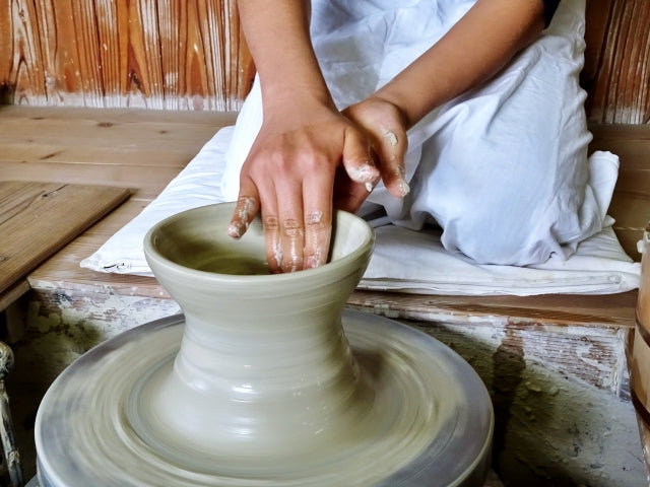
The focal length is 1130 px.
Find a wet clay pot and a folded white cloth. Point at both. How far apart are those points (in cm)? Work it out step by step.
Wet clay pot: at (258, 343), depth ≈ 100.4 cm
Folded white cloth: at (398, 245), depth ≈ 137.4 cm
Difference across the image ≈ 17.3 cm
Depth difference = 137.4 - 100.4 = 37.0 cm
Straight-line distance = √(difference across the image² + depth difference²) = √(17.3² + 37.0²) = 40.8 cm
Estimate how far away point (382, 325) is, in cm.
118.7
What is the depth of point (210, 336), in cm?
101.7
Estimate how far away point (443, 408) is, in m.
1.06
